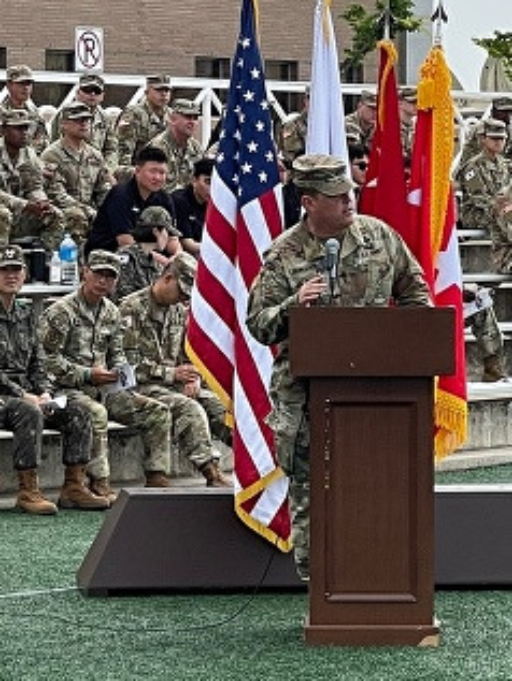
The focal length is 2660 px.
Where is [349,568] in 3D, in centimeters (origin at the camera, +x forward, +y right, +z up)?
(1071, 38, -92)

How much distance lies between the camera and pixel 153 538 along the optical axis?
12.3 meters

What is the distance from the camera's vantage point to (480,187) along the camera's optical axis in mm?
25085

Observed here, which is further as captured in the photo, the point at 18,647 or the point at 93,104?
the point at 93,104

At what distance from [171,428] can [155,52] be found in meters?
26.9

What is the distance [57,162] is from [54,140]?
1.18 meters

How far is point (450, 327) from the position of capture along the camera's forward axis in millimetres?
10576

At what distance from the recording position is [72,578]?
1281 centimetres

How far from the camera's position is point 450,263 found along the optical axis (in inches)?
531

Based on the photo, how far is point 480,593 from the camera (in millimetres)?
12228

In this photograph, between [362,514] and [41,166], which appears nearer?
[362,514]

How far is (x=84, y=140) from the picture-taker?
2192cm

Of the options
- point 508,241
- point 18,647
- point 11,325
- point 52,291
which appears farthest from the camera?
point 508,241

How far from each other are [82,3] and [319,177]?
31289mm

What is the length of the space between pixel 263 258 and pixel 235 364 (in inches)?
20.3

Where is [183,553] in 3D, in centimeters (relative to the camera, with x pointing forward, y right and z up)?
(1223, -33, -98)

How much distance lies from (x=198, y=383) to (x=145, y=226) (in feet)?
4.64

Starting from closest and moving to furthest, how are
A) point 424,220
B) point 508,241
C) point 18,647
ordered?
point 18,647 → point 424,220 → point 508,241

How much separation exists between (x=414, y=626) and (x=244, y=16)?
3.53 meters

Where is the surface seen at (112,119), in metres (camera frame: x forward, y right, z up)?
(23.72, -1.28, 1.97)

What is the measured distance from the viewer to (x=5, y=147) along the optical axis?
2127 centimetres

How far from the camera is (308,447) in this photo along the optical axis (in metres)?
11.1
